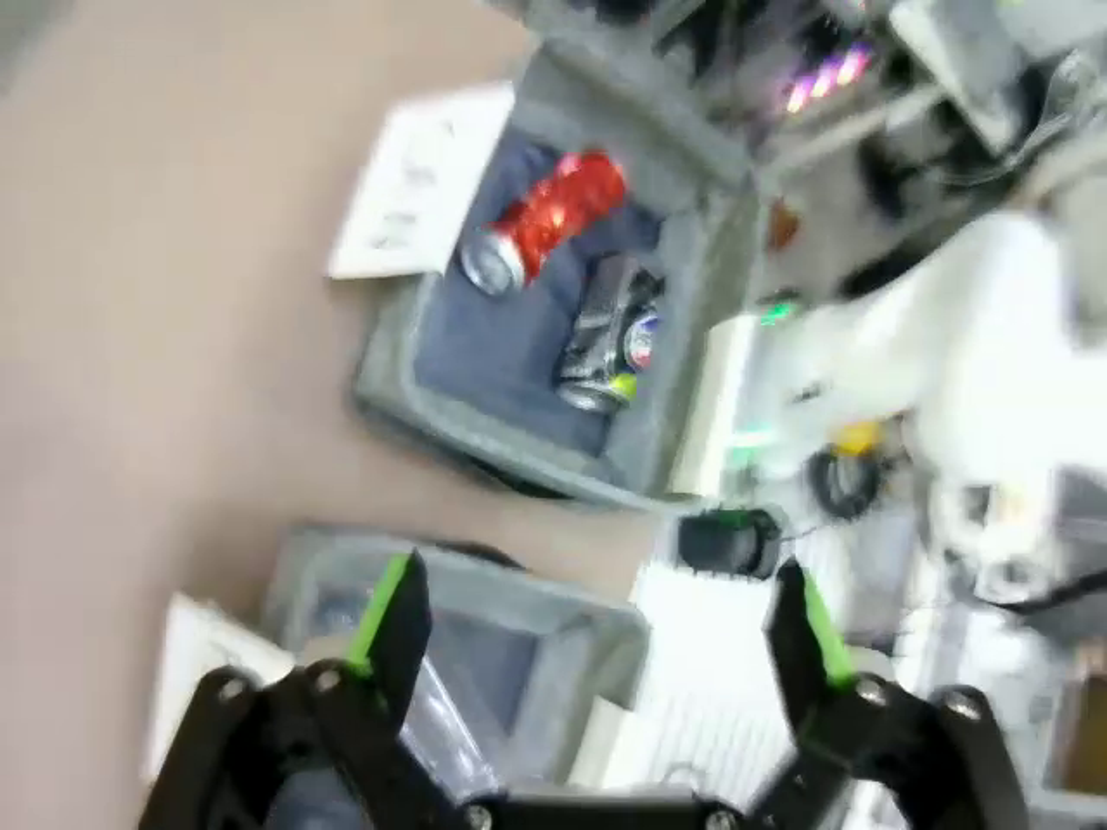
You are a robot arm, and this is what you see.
the red can grip opening (centimetres): 4.1
the red can @ (540, 217) to the basket @ (500, 460) straight line (centimetres): 17.6
